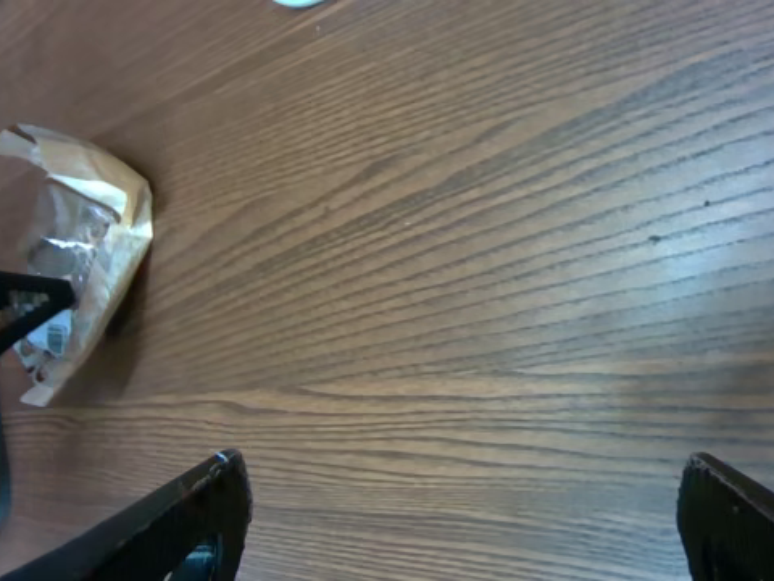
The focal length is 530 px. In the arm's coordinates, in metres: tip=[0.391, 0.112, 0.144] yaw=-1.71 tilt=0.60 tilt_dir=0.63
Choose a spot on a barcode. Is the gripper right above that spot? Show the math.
Barcode: pixel (55, 331)
Going straight down, the gripper lands at: (610, 365)
Gap right in the picture ≈ -0.358 m
Gap up in the picture ≈ 0.001 m
Picture right, in the arm's axes = (cos(yaw), sin(yaw)) = (cos(-1.71), sin(-1.71)) = (-0.139, -0.990)
Picture up, in the arm's axes = (-sin(yaw), cos(yaw)) = (0.990, -0.139)
Move = gap right · picture right + gap up · picture up = -0.358 · (-0.139, -0.990) + 0.001 · (0.990, -0.139) = (0.051, 0.354) m
New position = tip + move = (0.391, 0.112) + (0.051, 0.354) = (0.442, 0.466) m
Distance to move = √(0.051² + 0.354²) = 0.358 m
Lined up (within 0.02 m)? 0.358 ≥ 0.02, so no
